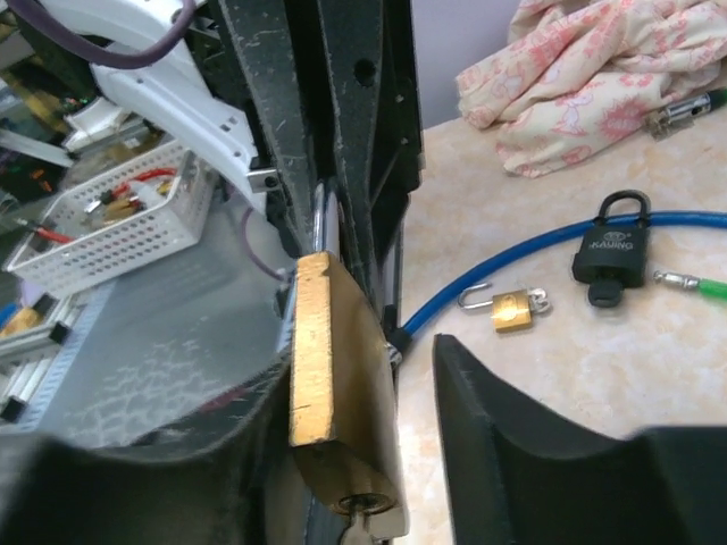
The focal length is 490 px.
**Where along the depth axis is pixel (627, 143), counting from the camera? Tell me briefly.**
Close to 500 millimeters.

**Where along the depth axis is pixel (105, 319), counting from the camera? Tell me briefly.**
Close to 715 millimeters.

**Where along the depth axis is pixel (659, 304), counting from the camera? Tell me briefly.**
Close to 370 millimeters.

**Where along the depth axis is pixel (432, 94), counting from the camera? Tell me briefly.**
Close to 707 millimeters.

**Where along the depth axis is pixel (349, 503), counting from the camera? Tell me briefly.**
Close to 107 millimeters.

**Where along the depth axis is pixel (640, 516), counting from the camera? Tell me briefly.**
Close to 35 millimeters.

